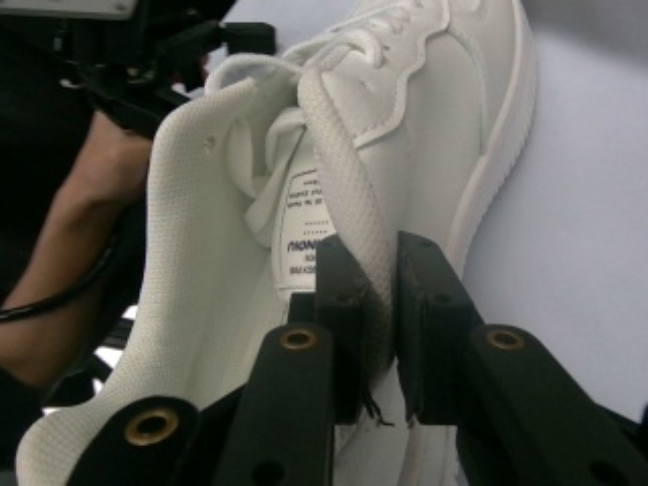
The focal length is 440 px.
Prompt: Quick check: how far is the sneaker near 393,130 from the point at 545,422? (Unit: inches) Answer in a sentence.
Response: A string stretched from the sneaker near 393,130 to the point at 545,422 would measure 3.7 inches.

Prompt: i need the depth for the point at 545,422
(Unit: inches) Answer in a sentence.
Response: In camera coordinates, the point at 545,422 has a depth of 2.0 inches.

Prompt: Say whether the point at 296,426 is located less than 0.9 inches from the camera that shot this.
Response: No

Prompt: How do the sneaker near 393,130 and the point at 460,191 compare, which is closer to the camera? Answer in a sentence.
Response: Comparing the sneaker near 393,130 with the point at 460,191, the nearer to the camera is the sneaker near 393,130.

